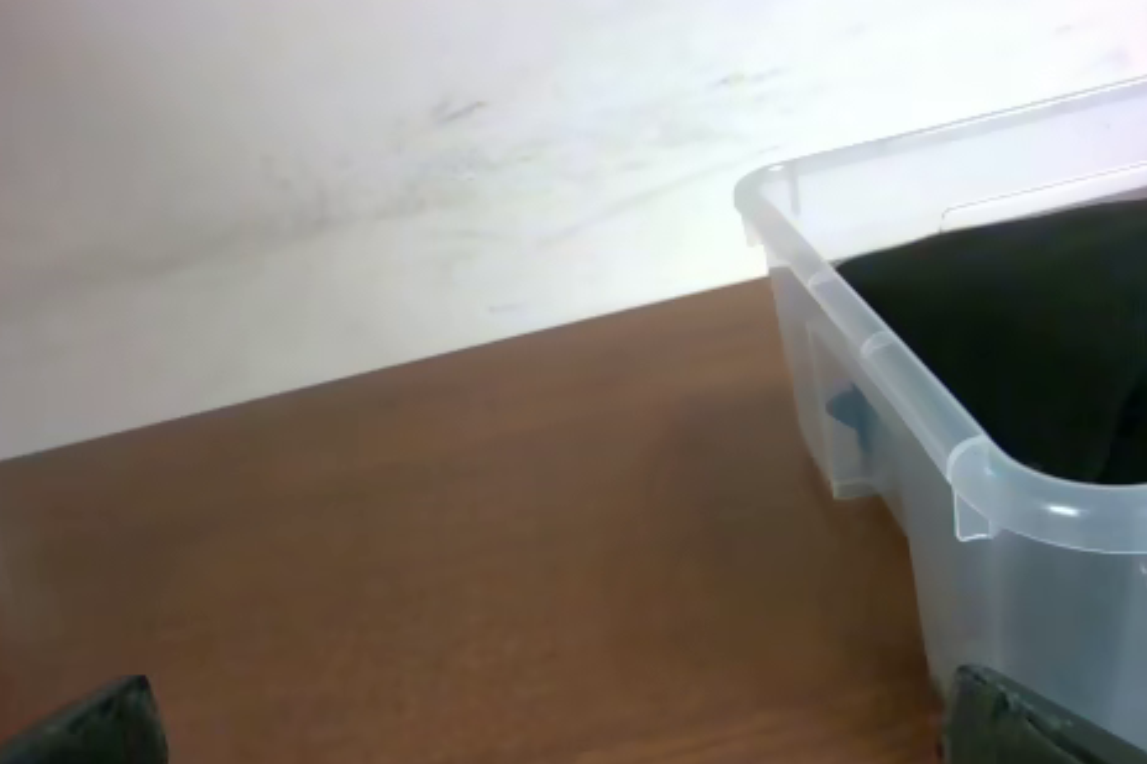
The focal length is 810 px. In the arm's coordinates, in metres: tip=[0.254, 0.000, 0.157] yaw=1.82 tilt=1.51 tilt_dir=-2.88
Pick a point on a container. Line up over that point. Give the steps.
Container: at (1145, 597)
Spot straight below the gripper: below the picture
Offset right in the picture ≈ 0.113 m
Offset up in the picture ≈ 0.063 m
Picture right, in the arm's axes = (cos(yaw), sin(yaw)) = (cos(1.82), sin(1.82)) = (-0.247, 0.969)
Picture up, in the arm's axes = (-sin(yaw), cos(yaw)) = (-0.969, -0.247)
Move = offset right × picture right + offset up × picture up = 0.113 × (-0.247, 0.969) + 0.063 × (-0.969, -0.247) = (-0.089, 0.094) m
Target = tip + move = (0.254, 0.000) + (-0.089, 0.094) = (0.165, 0.094) m
Length of the move = √((-0.089)² + 0.094²) = 0.129 m
Lined up before the move (within 0.02 m)? 0.129 ≥ 0.02, so no
